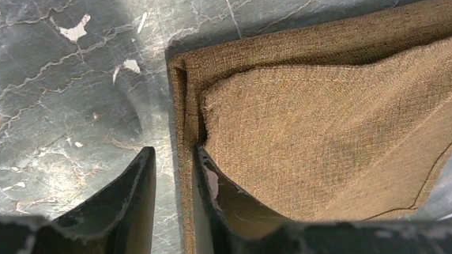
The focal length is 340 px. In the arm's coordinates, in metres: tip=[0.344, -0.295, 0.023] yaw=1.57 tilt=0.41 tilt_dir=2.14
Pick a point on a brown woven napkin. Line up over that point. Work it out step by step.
Brown woven napkin: pixel (333, 108)
Spot straight below the gripper: (163, 135)
Error right in the image ~ 0.087 m
Error up in the image ~ -0.001 m
Image right, in the arm's axes = (cos(yaw), sin(yaw)) = (cos(1.57), sin(1.57)) = (0.001, 1.000)
Image up, in the arm's axes = (-sin(yaw), cos(yaw)) = (-1.000, 0.001)
Move = error right * image right + error up * image up = 0.087 * (0.001, 1.000) + (-0.001) * (-1.000, 0.001) = (0.001, 0.087) m
Goal = tip + move = (0.344, -0.295) + (0.001, 0.087) = (0.345, -0.208) m
Distance to move = sqrt(0.001**2 + 0.087**2) = 0.087 m
Lined up already (within 0.02 m)? 0.087 >= 0.02, so no
